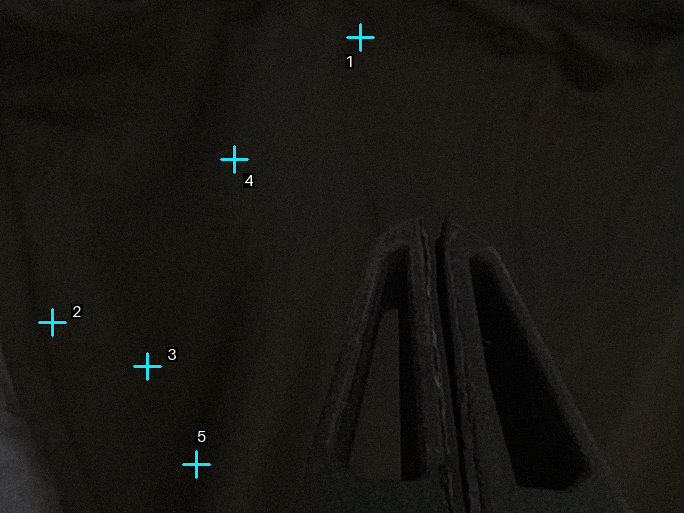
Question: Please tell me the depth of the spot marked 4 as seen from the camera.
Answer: ~222 millimeters

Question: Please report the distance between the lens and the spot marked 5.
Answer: ~215 millimeters

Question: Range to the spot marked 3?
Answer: ~211 millimeters

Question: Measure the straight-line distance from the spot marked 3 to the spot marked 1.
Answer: ~118 millimeters

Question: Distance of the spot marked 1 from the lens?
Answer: ~243 millimeters

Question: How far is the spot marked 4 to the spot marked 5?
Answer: ~86 millimeters

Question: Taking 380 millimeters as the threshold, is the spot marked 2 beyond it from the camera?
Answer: no

